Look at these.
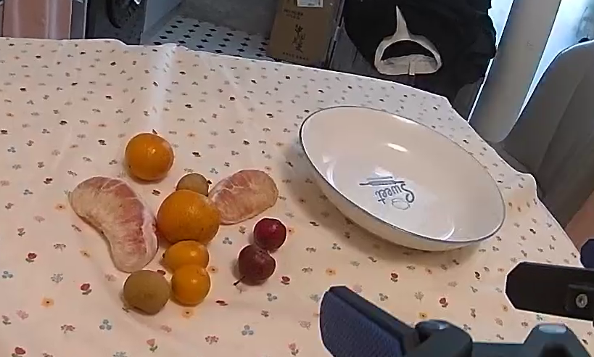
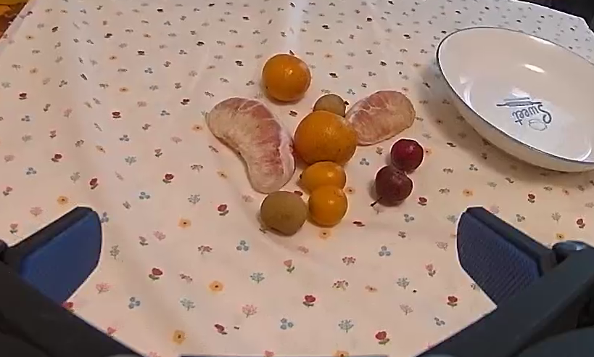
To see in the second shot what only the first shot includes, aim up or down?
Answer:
Up
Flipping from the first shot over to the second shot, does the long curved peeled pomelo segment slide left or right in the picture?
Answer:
Right
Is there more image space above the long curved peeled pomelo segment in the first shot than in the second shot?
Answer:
Yes
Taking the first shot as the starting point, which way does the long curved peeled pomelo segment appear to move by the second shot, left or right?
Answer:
Right
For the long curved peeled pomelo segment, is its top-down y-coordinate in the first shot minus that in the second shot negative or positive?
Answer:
Positive
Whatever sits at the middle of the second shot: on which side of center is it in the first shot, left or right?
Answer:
Left
